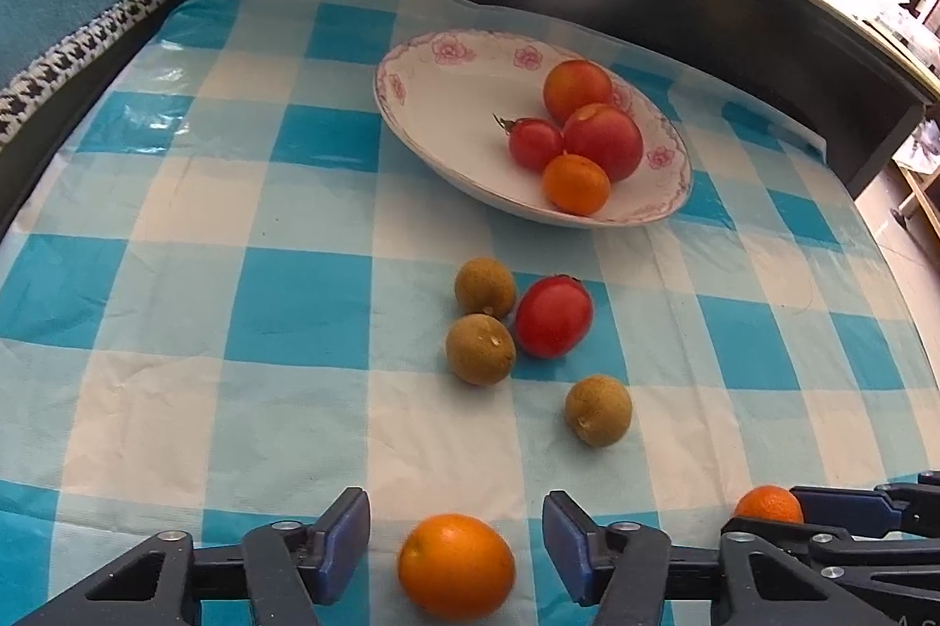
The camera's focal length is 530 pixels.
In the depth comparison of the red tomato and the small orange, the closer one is the red tomato.
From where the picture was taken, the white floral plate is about 27 centimeters away.
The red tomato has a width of 3 centimeters.
